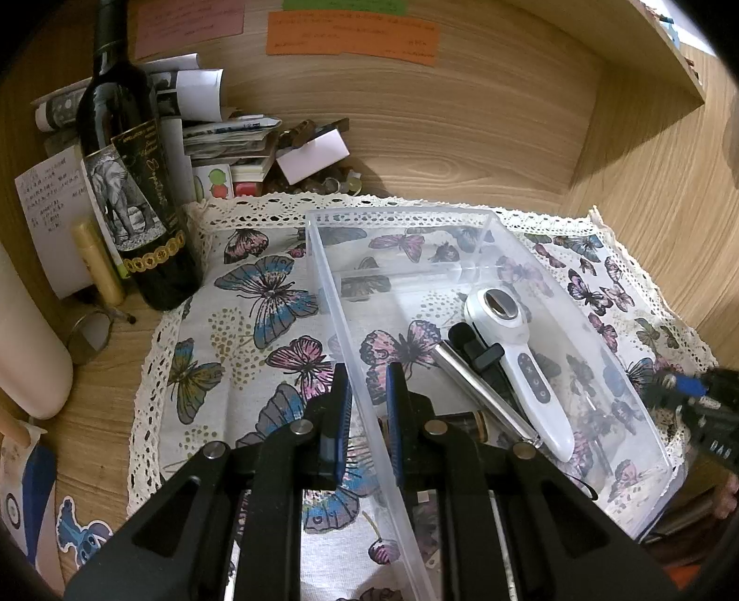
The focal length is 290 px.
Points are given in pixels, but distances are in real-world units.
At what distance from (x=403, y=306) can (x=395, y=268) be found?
3.5cm

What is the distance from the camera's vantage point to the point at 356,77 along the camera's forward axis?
0.270 meters

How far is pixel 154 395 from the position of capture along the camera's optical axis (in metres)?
0.155

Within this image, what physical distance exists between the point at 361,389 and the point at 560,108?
0.511 meters

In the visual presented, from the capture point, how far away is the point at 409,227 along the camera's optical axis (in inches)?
8.61

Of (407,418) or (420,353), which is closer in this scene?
(407,418)

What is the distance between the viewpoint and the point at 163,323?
206 millimetres

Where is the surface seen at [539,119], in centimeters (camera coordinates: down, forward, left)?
(-28.5, 32.9, -26.8)

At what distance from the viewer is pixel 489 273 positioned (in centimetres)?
24.8

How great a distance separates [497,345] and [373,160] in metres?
0.288

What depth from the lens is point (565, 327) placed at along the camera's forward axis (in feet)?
0.559

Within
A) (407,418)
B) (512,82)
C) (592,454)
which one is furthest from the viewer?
(512,82)

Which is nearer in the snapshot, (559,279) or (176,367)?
(176,367)

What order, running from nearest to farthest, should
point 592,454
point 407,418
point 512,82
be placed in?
point 407,418 → point 592,454 → point 512,82

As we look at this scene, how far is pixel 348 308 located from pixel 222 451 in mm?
174

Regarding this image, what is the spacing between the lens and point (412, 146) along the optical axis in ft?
1.144

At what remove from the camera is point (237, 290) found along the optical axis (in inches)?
9.04

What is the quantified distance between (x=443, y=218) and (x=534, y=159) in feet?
1.041

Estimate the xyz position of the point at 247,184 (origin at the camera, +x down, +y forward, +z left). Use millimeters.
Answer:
(-111, 242, 116)

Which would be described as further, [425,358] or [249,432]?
[425,358]

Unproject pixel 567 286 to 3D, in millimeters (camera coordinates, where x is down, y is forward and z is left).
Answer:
(-18, 296, -245)

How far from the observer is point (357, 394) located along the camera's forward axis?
0.344 feet

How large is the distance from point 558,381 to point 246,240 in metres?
0.315
